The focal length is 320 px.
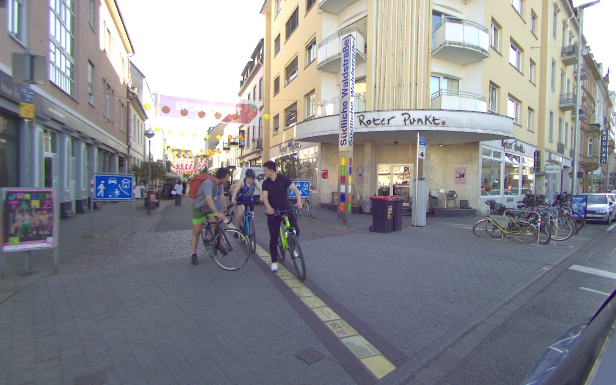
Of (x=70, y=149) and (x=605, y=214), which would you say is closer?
(x=70, y=149)

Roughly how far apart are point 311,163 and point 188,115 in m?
12.8

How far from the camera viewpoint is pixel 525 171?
20613 millimetres

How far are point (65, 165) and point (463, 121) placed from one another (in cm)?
1526

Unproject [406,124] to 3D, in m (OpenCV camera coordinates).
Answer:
(4.14, -2.54, 12.92)

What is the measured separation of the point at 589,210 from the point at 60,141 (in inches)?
790

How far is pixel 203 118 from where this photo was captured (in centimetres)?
1878

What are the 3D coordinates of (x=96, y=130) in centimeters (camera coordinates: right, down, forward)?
(-1013, -276, 1558)

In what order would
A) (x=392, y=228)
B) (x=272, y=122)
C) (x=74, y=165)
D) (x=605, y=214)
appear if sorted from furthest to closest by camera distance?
(x=272, y=122)
(x=605, y=214)
(x=74, y=165)
(x=392, y=228)

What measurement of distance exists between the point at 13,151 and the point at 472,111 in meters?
15.6

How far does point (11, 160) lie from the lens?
8.57 metres

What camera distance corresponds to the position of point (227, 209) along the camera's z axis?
17.3 feet

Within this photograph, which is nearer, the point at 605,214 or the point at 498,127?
the point at 498,127

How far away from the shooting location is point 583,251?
743 cm

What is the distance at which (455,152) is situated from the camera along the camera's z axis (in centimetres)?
1647

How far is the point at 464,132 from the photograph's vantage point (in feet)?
45.7

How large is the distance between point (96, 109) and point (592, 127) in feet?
162

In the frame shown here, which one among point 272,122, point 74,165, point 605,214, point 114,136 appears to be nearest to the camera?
point 74,165

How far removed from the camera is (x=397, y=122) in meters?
13.1

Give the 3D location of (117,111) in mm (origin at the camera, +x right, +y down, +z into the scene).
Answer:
(-12575, -5034, 21549)

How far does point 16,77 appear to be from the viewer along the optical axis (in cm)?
468

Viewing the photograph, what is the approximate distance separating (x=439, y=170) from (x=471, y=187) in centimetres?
173

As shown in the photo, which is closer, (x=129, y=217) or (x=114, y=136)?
(x=129, y=217)
